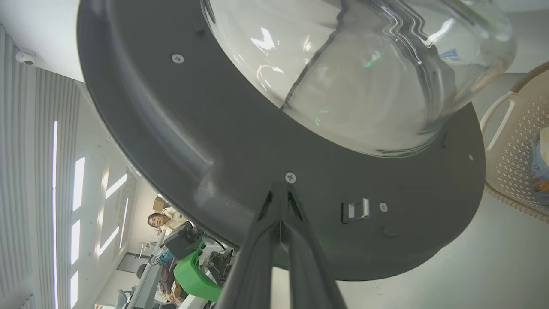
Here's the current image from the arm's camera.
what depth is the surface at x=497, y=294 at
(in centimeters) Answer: about 35.5 cm
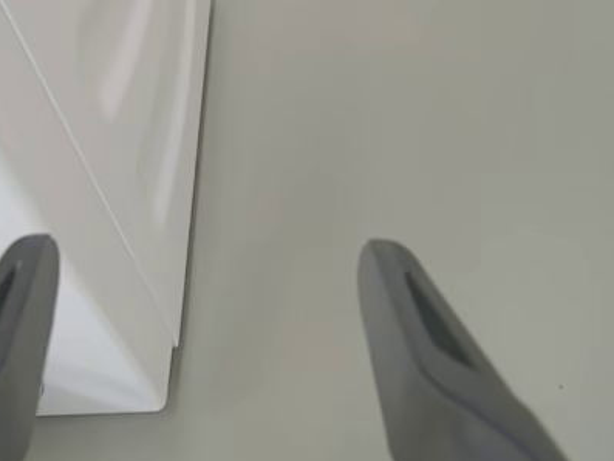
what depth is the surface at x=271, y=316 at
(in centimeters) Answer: about 45.8 cm
